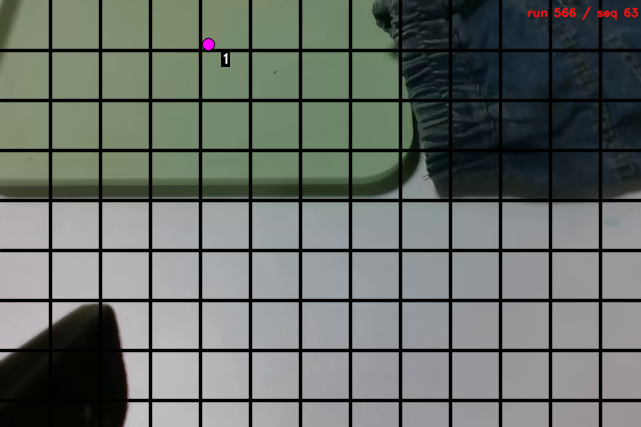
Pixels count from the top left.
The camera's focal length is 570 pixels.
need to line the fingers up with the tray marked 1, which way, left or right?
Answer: Left
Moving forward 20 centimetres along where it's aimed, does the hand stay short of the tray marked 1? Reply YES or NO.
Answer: YES
